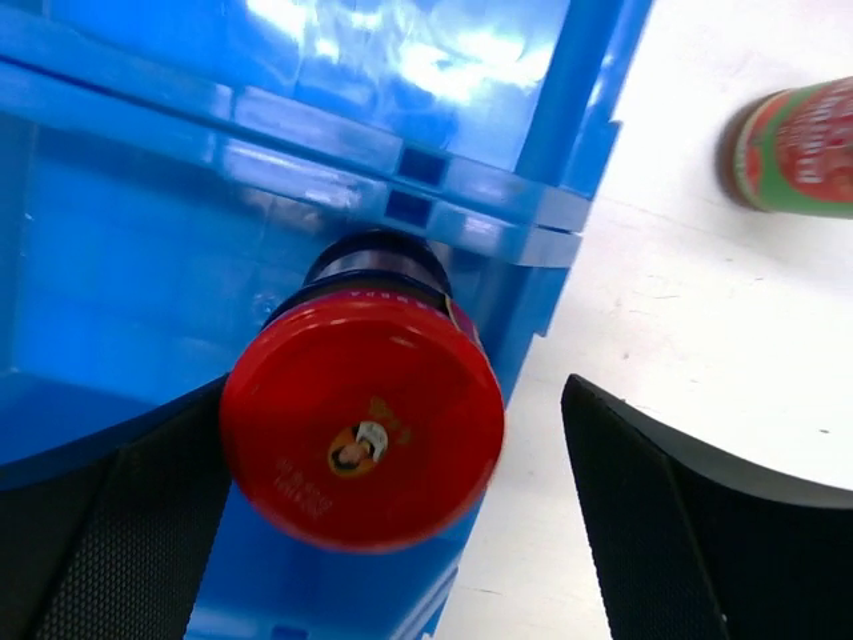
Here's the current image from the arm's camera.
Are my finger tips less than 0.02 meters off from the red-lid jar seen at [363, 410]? No
